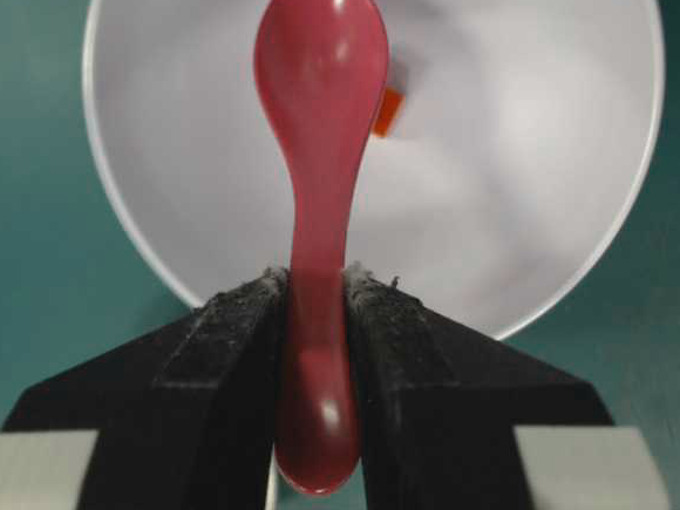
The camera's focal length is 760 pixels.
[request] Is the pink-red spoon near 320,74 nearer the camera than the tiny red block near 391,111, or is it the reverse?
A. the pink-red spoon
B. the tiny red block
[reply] A.
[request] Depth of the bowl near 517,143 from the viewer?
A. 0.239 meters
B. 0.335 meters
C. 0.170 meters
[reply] A.
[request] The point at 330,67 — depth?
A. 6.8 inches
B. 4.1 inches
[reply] A.
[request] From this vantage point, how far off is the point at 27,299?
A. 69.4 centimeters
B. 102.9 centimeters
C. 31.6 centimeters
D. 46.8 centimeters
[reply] C.
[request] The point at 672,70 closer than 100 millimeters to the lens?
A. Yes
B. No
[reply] B.
